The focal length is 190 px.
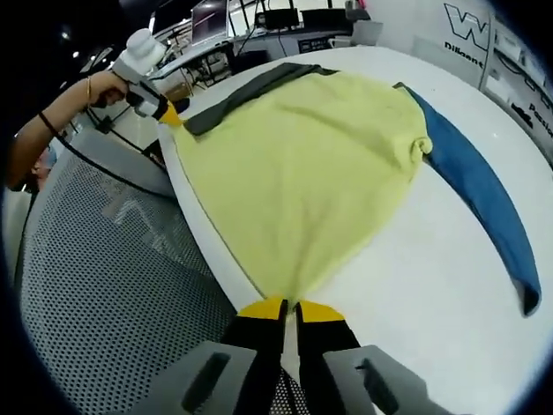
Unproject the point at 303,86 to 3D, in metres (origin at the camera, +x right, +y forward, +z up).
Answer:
(0.048, 0.293, 0.227)

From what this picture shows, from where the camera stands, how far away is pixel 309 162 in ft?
0.611

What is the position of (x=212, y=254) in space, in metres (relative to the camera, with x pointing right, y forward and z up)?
(-0.058, 0.158, -0.042)

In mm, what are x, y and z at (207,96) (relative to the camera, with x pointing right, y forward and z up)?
(-179, 392, 285)

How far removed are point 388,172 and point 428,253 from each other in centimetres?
8.9

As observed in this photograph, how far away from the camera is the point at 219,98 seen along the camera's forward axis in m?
0.361

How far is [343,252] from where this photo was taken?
133 mm

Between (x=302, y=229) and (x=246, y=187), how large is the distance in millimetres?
74

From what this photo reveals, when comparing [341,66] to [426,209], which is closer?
[426,209]

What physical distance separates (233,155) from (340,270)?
0.578ft

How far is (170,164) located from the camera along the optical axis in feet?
0.839

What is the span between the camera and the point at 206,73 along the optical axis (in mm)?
2977

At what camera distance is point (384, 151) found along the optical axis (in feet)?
0.574

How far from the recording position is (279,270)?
13.7 cm

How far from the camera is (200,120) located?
28.5 cm

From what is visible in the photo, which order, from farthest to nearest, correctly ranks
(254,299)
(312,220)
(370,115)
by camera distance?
(370,115), (312,220), (254,299)

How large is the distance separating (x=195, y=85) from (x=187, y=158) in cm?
436.3

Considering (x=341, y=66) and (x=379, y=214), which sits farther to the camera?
(x=341, y=66)

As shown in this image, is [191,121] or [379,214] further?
[191,121]

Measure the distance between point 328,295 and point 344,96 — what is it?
286 mm

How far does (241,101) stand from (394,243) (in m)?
0.319

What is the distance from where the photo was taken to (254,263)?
144mm

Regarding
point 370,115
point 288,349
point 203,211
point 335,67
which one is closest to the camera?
point 288,349
